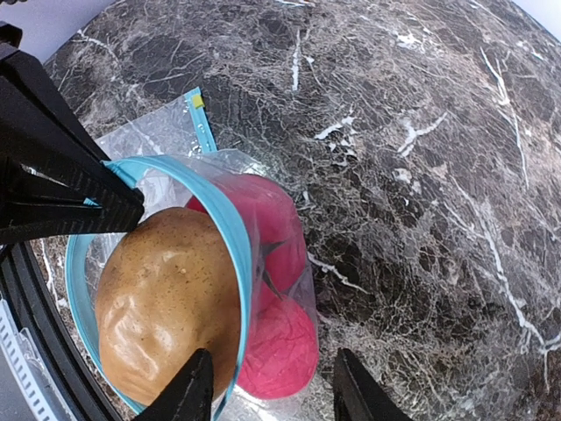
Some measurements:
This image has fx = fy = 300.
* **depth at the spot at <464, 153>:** 8.9 in
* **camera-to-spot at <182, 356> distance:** 3.3 in
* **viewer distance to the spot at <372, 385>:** 2.7 in
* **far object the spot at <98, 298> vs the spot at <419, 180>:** the spot at <419, 180>
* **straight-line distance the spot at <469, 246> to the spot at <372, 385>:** 7.6 in
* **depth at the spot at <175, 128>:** 10.5 in
